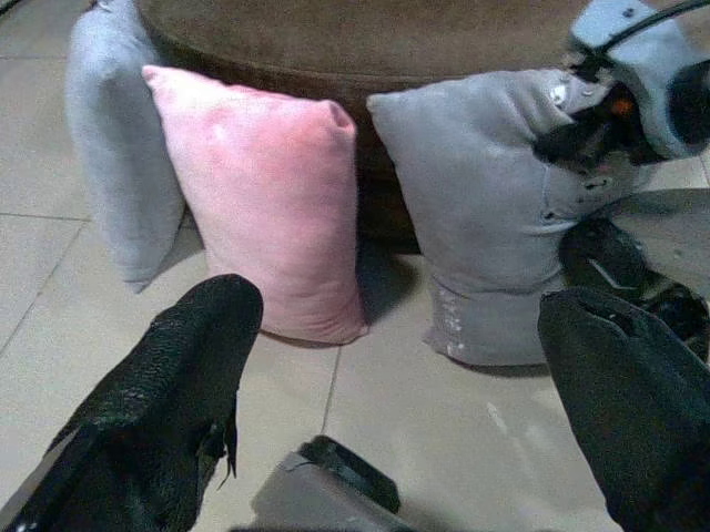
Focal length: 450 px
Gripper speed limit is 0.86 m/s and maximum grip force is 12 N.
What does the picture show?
Black gripper fingers point toward a pink pillow and two grey pillows leaning against a brown upholstered piece of furniture on a tiled floor, with other robot parts at the right.
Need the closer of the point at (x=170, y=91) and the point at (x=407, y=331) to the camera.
the point at (x=170, y=91)
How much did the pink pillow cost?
The photo can't tell me what the pink pillow cost.
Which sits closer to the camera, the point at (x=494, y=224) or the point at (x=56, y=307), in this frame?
the point at (x=494, y=224)
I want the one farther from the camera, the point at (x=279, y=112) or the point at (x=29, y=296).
the point at (x=29, y=296)
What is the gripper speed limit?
The gripper speed limit is 0.86 m/s.
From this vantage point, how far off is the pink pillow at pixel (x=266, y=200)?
18.1 inches
